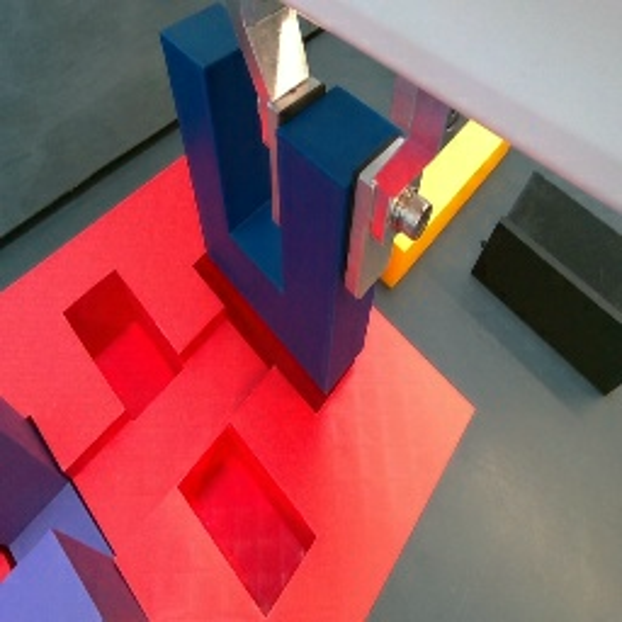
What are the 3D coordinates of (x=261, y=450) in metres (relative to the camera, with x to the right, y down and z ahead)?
(-0.022, 0.052, 0.193)

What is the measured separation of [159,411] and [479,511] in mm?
203

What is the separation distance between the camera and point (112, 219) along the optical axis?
9.62 inches

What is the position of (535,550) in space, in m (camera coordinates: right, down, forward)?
(0.145, 0.111, 0.235)

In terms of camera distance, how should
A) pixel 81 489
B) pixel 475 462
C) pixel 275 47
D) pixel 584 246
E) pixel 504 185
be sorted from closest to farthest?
pixel 275 47 → pixel 81 489 → pixel 475 462 → pixel 584 246 → pixel 504 185

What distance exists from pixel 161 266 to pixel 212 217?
0.176 ft

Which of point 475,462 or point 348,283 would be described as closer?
point 348,283

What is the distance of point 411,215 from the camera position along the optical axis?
10.9 centimetres

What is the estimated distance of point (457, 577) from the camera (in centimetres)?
22.5

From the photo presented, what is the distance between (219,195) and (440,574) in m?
0.205

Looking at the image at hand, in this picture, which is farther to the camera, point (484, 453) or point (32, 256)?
point (32, 256)

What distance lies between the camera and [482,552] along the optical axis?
9.12 inches

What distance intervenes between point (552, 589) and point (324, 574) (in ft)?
0.507

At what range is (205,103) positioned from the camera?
151 mm

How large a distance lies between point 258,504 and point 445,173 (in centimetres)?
24.3

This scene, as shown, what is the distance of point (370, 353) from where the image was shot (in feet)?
0.724

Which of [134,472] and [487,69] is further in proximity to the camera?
[134,472]

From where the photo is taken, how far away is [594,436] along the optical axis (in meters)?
0.270

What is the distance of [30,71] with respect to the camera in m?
0.291

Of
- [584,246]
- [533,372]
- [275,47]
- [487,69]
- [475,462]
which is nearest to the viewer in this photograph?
[487,69]

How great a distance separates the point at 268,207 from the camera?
0.204 metres

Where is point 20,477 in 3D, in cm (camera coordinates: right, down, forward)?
(-12.0, 5.2, 16.0)

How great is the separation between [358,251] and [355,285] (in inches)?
0.45
